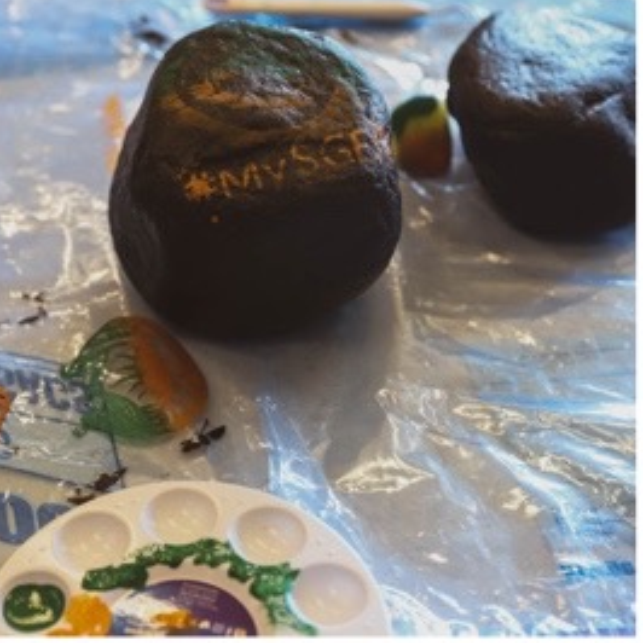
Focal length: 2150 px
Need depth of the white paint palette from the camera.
88.2 centimetres

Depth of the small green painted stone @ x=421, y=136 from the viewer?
108.2 centimetres

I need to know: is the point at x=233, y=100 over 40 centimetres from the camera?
yes

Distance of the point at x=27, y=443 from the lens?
95.7 centimetres

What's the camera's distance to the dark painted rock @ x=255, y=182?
94.2 centimetres

